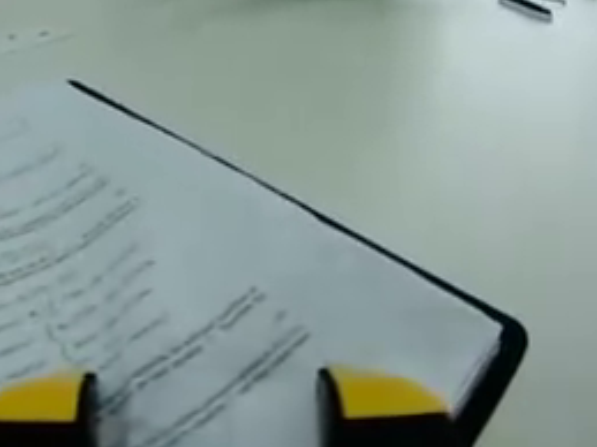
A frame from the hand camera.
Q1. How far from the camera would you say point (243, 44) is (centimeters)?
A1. The camera is 39.7cm from point (243, 44).

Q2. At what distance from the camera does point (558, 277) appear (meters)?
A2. I'd say 0.186m.

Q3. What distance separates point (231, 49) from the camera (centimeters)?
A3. Estimated at 38.2cm.

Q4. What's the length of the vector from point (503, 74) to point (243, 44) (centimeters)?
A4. Around 23.7cm, point to point.

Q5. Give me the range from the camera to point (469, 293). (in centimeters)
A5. 17.6cm, roughly.

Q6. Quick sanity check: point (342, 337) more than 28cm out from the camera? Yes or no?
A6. no

